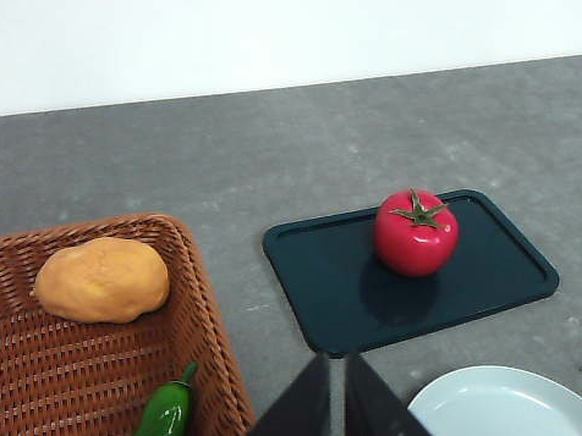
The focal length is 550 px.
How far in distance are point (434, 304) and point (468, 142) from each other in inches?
12.28

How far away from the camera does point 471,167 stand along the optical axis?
685mm

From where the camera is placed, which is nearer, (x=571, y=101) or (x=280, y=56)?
(x=280, y=56)

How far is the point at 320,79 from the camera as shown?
0.823 m

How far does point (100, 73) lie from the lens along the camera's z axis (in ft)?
2.322

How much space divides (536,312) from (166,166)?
42.0 centimetres

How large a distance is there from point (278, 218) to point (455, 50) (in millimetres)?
481

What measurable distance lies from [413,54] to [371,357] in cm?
55.5

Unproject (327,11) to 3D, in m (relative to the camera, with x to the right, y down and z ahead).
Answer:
(0.049, -0.279, 0.761)

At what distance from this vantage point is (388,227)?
0.504 metres

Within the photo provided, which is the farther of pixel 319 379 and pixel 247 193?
pixel 247 193

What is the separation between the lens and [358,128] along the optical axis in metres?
0.733

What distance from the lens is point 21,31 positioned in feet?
2.122

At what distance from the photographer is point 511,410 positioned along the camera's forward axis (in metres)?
0.419

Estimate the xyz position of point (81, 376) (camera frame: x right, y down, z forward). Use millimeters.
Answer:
(-153, 117, 420)

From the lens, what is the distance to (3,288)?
45.8 cm

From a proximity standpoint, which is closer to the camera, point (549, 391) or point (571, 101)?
point (549, 391)
